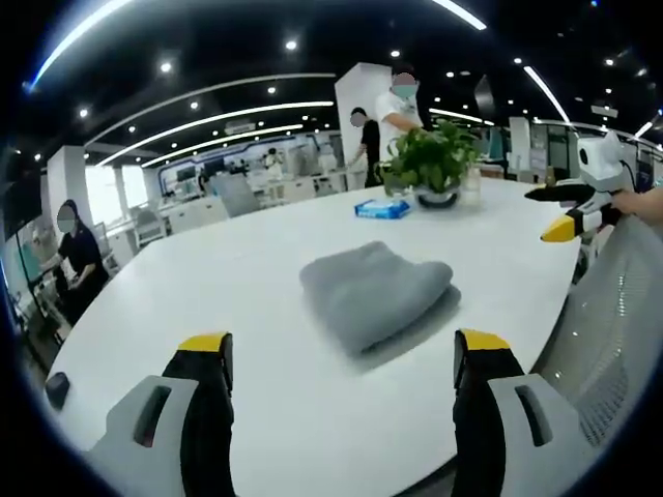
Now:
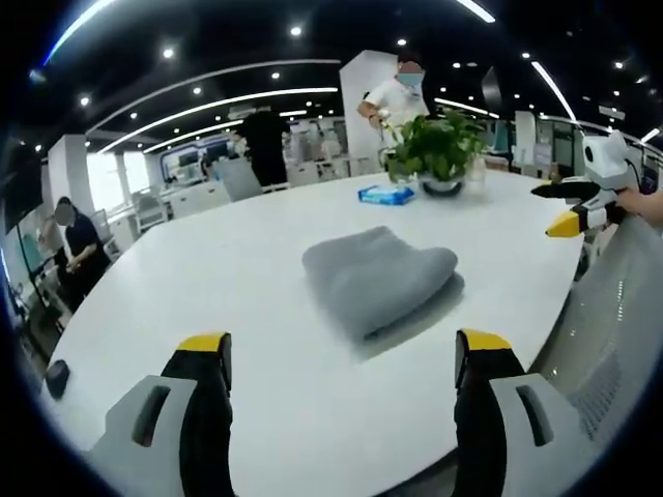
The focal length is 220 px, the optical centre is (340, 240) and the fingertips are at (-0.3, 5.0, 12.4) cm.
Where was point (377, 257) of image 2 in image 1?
[373, 272]
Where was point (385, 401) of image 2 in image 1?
[384, 412]
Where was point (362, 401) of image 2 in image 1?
[360, 412]
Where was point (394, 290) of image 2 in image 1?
[390, 304]
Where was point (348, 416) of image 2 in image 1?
[347, 427]
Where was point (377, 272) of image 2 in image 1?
[373, 288]
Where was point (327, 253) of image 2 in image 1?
[324, 269]
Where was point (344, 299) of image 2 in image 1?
[341, 314]
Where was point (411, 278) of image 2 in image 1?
[407, 292]
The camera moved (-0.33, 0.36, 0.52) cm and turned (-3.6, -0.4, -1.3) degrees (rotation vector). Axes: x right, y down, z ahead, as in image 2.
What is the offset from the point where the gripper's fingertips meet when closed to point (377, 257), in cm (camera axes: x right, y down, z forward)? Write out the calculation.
Match in image 1: (373, 272)
Lens distortion: small
Without the rotation = (373, 272) rotated by (3.6, 0.4, 1.3) degrees = (374, 259)
Shift in x = 374 - 377 = -3 px, too small to triangulate
Depth ≈ 30.7 cm
Right of the camera ≈ 5.3 cm
Down from the camera ≈ 2.3 cm
Offset = (right, down, depth) - fingertips = (5.3, 2.3, 30.7) - (-0.3, 5.0, 12.4) = (5.6, -2.7, 18.3) cm
Would closing now pinch that exact spot? no
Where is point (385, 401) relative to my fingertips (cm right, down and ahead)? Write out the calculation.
Match in image 1: (384, 412)
Lens distortion: too large to triangulate
Depth ≈ 14.8 cm
Right of the camera ≈ 3.9 cm
Down from the camera ≈ 13.7 cm
Offset = (right, down, depth) - fingertips = (3.9, 13.7, 14.8) - (-0.3, 5.0, 12.4) = (4.2, 8.7, 2.4) cm
Would closing now pinch that exact spot? no
